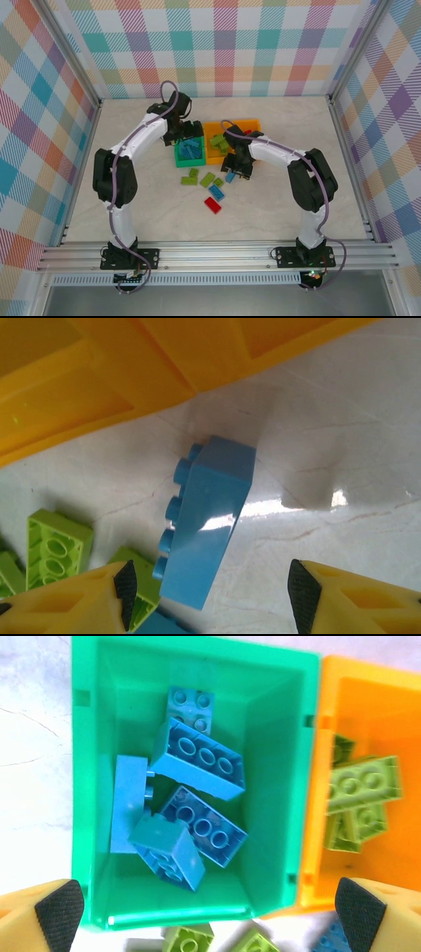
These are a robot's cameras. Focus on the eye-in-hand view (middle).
closer one? the orange container near <131, 357> / the blue lego near <207, 518>
Options: the orange container | the blue lego
the orange container
The point at <156, 496> and the point at <188, 610>: how much farther off is the second one?
Options: 0.031 meters | 0.092 meters | 0.054 meters | 0.018 meters
0.031 meters
The point at <271, 484> closer than the point at <94, 496>?
Options: No | Yes
Yes
Which is closer to where the photo was taken from, the point at <302, 532> or the point at <41, 393>?
Options: the point at <302, 532> | the point at <41, 393>
the point at <41, 393>
Report the point-to-point distance between the blue lego near <207, 518> and the orange container near <131, 357>.
Options: 0.052 meters | 0.026 meters
0.052 meters
